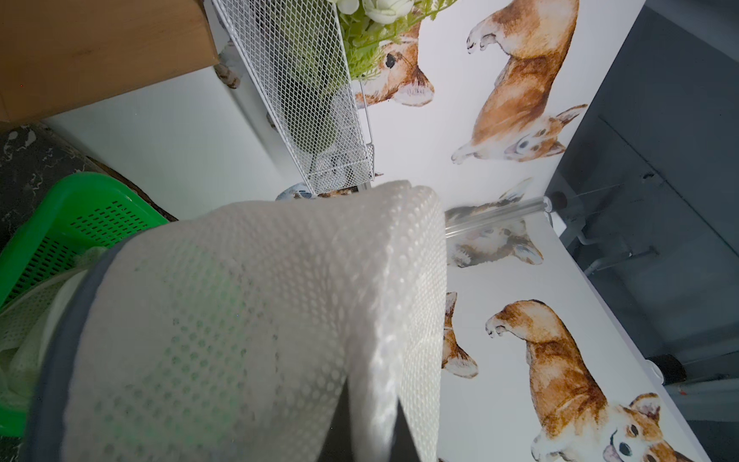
Estimate the camera's range to the surface at [166, 110]. (in cm) No need to be exact. -> 44 cm
Which would the camera see as farther away: the surface at [601, 347] or the surface at [462, 72]? -> the surface at [601, 347]
Depth reading at the surface at [449, 357] in cm? No need to be exact. -> 74 cm
Do you think the surface at [488, 318] or the surface at [442, 21] is closer to the camera? -> the surface at [442, 21]
200 cm — is the surface at [478, 280] closer than that to the camera? True or false? -> true
How far from the surface at [601, 347] is the surface at [478, 280] in cm? No need to be exact. -> 30 cm
